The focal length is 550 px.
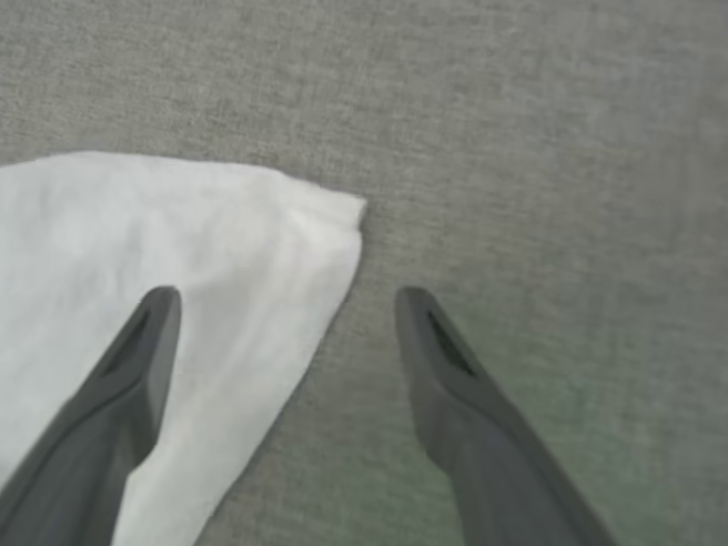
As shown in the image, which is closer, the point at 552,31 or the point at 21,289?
the point at 21,289

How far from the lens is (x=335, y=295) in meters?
0.121

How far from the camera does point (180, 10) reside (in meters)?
0.134

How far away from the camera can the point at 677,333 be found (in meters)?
0.124

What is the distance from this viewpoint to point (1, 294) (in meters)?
0.113

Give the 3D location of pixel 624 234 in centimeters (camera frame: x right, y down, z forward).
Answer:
(5.6, -0.8, 12.7)

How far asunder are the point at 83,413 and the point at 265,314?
2.00 inches

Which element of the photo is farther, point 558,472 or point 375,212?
point 375,212

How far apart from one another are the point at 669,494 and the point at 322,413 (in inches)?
2.85

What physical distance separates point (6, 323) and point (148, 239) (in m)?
0.038

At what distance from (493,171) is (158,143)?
79 mm

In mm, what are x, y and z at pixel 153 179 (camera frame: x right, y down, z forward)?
(-49, -22, 121)

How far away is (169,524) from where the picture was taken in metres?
0.113

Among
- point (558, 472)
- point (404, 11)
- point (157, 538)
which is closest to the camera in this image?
point (558, 472)

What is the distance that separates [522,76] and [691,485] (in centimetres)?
9.5

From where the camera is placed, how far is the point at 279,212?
12.1 centimetres

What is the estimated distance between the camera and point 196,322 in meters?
0.117

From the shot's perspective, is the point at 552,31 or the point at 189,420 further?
the point at 552,31

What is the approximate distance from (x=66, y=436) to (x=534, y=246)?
100 millimetres

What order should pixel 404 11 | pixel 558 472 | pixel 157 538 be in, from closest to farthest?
pixel 558 472 → pixel 157 538 → pixel 404 11

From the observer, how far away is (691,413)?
12.2cm

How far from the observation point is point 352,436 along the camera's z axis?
0.118m

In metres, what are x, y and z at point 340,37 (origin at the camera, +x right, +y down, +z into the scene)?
(-0.006, -0.058, 0.133)
